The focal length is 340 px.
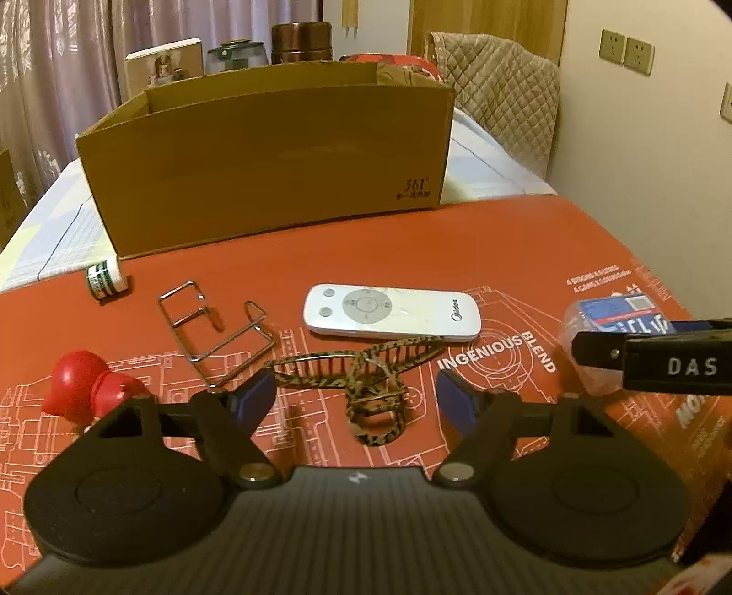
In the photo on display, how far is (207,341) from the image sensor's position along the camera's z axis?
0.212 metres

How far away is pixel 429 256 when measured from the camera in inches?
11.23

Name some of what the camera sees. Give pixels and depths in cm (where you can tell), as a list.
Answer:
- open cardboard box (270, 155): 25.5 cm
- white remote (391, 312): 21.6 cm
- red toy (84, 387): 13.7 cm
- small white bottle (105, 278): 22.3 cm
- bent wire rack (202, 309)

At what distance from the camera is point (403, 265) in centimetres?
27.6

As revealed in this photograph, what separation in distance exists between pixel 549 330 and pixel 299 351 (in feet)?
0.589

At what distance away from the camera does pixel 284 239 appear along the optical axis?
299 mm

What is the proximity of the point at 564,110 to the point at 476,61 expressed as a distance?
0.362 m

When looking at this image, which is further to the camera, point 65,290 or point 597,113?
point 597,113

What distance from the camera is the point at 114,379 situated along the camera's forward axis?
0.148m

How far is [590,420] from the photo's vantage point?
73 millimetres

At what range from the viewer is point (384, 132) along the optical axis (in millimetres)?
269

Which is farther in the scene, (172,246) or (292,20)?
(292,20)

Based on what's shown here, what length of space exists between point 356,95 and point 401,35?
0.575m

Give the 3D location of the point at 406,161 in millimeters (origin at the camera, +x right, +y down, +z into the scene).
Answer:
(45, -118, 295)

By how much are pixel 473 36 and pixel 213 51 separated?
1.787 feet

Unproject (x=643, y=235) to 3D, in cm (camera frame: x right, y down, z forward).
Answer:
(72.7, -14.1, 63.4)

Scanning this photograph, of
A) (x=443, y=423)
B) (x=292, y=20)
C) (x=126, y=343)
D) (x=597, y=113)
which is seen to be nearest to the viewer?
(x=443, y=423)

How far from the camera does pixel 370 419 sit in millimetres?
176
